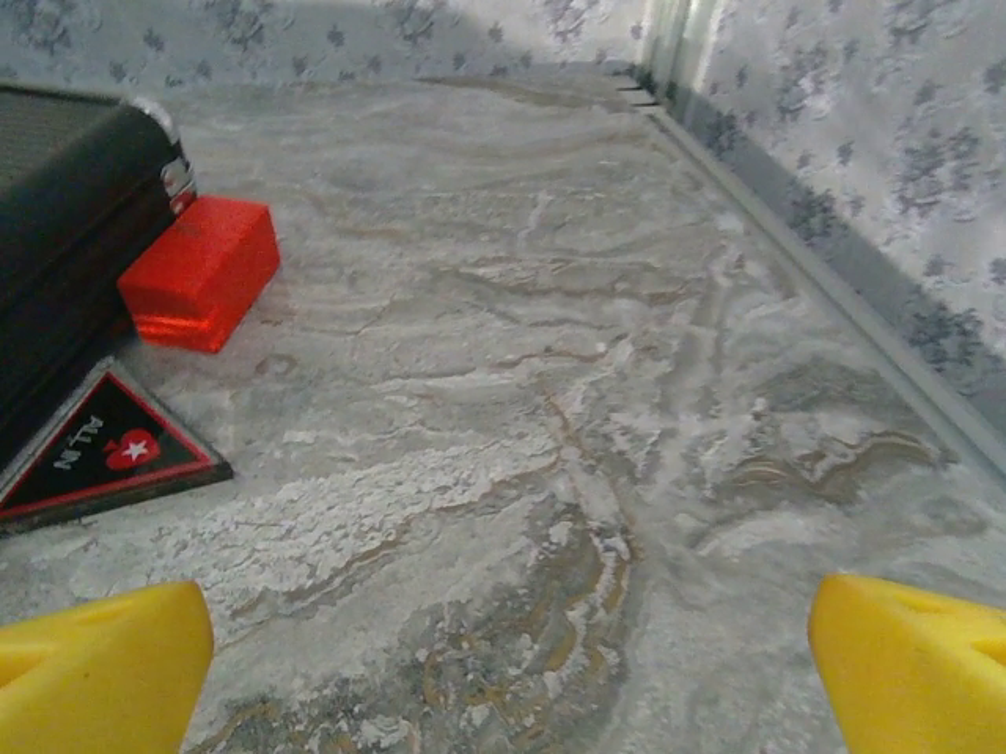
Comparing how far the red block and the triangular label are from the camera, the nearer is the triangular label.
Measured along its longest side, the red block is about 7.0 cm.
